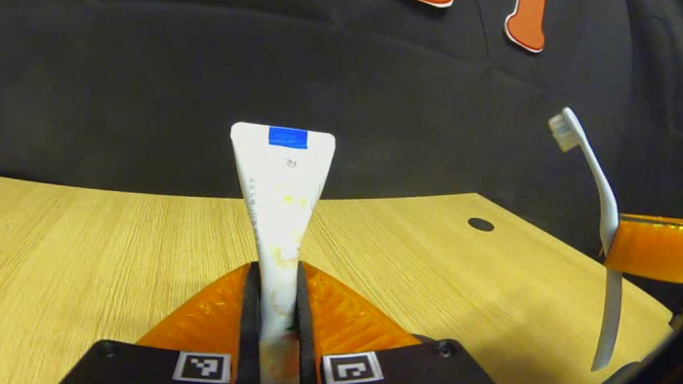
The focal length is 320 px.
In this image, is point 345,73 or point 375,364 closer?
point 375,364

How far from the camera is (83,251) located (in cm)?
26.1

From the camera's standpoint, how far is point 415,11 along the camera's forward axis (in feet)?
1.26

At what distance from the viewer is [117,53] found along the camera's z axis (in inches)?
10.41

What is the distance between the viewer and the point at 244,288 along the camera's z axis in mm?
122

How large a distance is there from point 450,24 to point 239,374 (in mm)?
546

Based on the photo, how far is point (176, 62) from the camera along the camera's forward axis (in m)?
0.30

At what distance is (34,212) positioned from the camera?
10.58 inches

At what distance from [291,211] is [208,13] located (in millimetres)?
316

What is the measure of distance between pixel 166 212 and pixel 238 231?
0.11 m

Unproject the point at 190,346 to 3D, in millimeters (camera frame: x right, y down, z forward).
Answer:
(-43, 58, 79)

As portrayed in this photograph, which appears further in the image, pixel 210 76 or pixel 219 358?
pixel 210 76

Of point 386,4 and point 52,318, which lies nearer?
point 52,318

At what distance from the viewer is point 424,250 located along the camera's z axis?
454 millimetres

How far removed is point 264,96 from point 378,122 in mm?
184

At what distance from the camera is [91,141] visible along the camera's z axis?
1.027ft

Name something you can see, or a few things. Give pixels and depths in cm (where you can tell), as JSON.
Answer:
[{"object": "toothbrush", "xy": [607, 208]}, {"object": "wooden desktop", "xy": [65, 275], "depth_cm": 22.1}, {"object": "white toothpaste tube", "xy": [282, 195], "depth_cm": 13.5}]

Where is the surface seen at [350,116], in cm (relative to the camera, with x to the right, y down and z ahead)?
(1.6, -12.4, 44.5)
